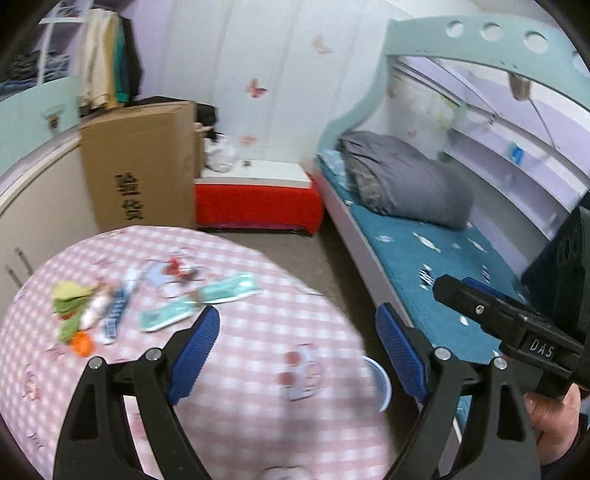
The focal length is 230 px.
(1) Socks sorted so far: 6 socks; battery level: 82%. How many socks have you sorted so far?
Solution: I have sorted 6 socks so far.
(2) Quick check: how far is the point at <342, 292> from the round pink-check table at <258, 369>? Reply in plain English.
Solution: Somewhere around 1.094 meters.
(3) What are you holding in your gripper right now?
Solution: Nothing
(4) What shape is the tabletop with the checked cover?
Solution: Round
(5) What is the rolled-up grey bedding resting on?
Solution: The bed
